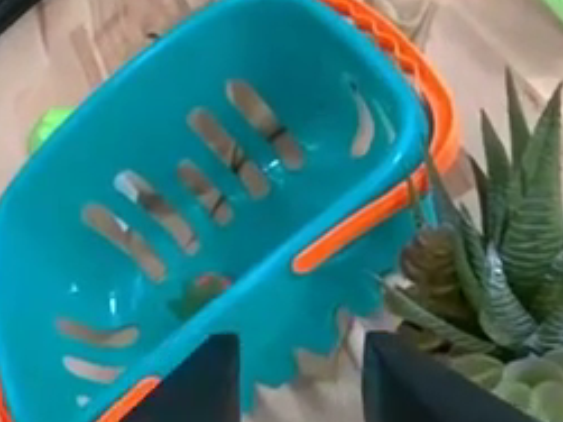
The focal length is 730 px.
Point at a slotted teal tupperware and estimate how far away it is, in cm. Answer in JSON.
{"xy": [88, 335], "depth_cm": 40.1}
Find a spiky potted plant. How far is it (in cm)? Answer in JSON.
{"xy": [532, 315], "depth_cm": 21.9}
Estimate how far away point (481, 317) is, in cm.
22.3
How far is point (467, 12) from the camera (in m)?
0.398
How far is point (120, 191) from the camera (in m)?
0.405
